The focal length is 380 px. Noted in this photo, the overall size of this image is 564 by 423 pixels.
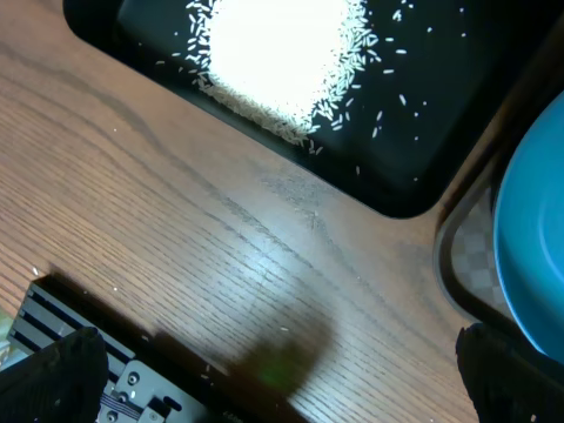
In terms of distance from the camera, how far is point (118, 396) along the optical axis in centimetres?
28.4

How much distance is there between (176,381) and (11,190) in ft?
0.691

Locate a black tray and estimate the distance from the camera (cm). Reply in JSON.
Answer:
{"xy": [153, 29], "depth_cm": 27.4}

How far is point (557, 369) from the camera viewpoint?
0.069 metres

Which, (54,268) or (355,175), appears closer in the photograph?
(355,175)

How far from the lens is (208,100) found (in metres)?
0.272

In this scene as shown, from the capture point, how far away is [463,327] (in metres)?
0.262

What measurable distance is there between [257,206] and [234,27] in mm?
125

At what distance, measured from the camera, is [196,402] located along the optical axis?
0.277 meters

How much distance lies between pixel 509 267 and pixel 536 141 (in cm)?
7.6

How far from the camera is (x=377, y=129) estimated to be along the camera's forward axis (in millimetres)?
254

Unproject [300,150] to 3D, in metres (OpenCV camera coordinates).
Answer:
(0.013, -0.042, 0.264)

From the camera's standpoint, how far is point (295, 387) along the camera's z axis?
0.952 ft

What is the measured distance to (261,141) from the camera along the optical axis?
10.36 inches

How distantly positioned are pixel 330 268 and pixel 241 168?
0.097m

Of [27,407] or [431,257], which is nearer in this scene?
[27,407]

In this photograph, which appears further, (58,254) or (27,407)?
(58,254)

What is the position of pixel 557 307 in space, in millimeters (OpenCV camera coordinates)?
(177, 61, 243)
